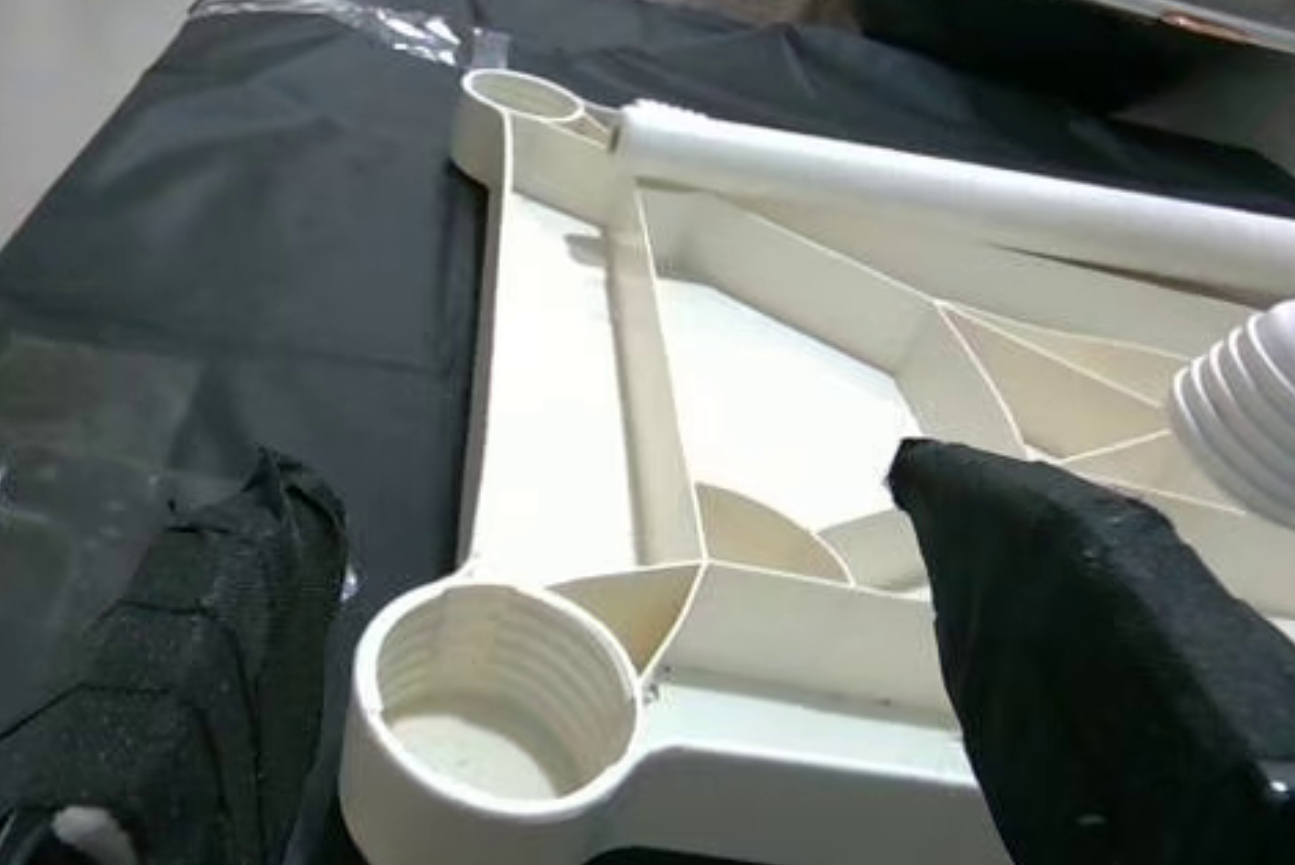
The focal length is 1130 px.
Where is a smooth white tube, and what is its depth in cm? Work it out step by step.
Pixel: (1197, 229)
Edge pixels: (999, 242), (1010, 172)
Size in the image = √((1010 − 999)² + (242 − 172)²) = 71 px
True size ≈ 2.8 cm
Depth = focal length × true size ÷ size in the image = 1130 × 2.8 ÷ 71 = 44.6 cm
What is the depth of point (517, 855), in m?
0.186
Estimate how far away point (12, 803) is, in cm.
6.0
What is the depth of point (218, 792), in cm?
7.1
